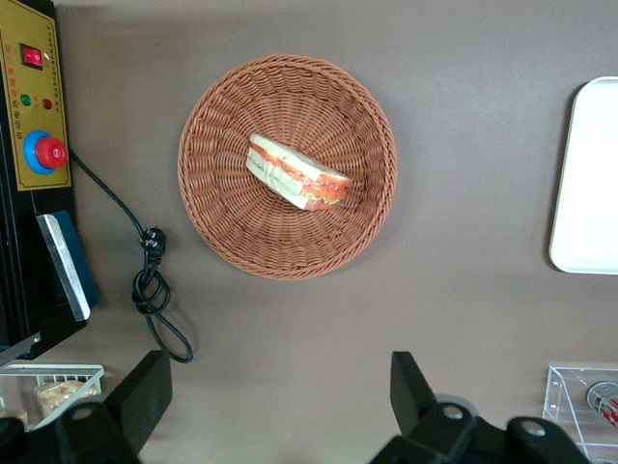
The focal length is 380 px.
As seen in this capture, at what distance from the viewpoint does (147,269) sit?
58.0 cm

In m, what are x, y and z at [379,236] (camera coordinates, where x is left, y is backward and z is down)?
(-0.102, -0.559, -0.001)

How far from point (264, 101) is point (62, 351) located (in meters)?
0.54

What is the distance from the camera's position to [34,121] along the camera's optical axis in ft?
1.59

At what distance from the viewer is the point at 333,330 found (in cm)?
59.5

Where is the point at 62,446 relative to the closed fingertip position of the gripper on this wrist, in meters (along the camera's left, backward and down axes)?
(0.049, 0.072, -0.001)

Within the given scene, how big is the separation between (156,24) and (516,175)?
551 mm

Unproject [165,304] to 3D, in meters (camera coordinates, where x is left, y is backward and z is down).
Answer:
(0.230, -0.588, 0.107)

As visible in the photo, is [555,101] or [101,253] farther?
[101,253]

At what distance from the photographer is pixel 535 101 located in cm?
50.7

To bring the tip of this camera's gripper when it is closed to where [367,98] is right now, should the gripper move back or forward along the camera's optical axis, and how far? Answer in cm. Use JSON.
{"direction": "forward", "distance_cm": 30.5}

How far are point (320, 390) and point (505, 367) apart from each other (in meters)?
0.30

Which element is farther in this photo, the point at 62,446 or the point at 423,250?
the point at 423,250

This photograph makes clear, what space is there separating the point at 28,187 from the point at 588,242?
767mm

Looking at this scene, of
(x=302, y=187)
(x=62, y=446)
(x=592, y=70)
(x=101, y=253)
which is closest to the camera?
(x=62, y=446)

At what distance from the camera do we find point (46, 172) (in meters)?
0.51

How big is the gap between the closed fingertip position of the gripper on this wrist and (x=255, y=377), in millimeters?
499

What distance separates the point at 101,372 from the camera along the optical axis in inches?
24.89

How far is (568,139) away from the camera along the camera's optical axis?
0.51 meters

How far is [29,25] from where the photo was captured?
479mm

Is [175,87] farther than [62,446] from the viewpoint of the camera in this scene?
Yes

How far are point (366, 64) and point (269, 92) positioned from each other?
0.14m

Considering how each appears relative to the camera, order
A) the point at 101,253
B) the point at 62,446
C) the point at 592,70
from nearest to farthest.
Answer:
the point at 62,446
the point at 592,70
the point at 101,253

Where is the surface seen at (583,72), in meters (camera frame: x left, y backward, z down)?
(-0.362, -0.496, -0.219)

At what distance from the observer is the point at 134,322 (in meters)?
0.62

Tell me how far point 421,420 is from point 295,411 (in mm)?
583

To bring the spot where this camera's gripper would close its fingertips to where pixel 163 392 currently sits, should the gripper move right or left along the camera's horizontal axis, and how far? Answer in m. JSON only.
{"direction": "left", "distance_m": 0.044}
